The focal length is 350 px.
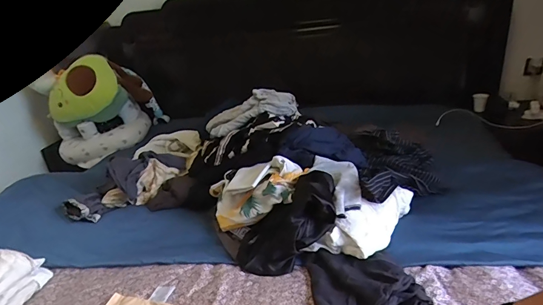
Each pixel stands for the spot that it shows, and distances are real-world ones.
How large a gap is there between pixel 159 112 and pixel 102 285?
1220 mm

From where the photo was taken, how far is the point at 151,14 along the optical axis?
1.85m

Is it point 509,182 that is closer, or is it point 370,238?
point 370,238

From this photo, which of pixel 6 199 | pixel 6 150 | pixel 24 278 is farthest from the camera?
pixel 6 150

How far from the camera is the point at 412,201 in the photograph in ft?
2.98

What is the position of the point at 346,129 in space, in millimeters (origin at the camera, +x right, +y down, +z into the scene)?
(305, -92, 1405)

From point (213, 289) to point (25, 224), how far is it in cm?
65.6

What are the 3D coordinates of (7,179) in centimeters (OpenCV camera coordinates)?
(-131.4, 13.4, 173.3)

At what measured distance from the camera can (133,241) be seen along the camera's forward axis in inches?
36.76

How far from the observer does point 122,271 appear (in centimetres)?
85.3

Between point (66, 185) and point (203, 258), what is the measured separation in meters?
0.66

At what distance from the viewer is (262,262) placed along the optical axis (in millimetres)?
811

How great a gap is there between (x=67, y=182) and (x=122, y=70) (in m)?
0.69

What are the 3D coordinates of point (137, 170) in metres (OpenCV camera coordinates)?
(-0.416, 0.057, 1.079)

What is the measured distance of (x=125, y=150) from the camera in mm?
1687

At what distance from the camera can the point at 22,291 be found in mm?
794

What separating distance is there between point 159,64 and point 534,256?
6.729ft

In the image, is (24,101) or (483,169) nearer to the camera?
(483,169)

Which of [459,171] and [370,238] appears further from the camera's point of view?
[459,171]

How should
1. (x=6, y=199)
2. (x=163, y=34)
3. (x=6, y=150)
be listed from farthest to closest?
(x=163, y=34)
(x=6, y=150)
(x=6, y=199)

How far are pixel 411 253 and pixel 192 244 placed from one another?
20.84 inches

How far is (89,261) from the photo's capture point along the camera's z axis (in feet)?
2.92

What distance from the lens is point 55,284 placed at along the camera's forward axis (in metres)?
0.84
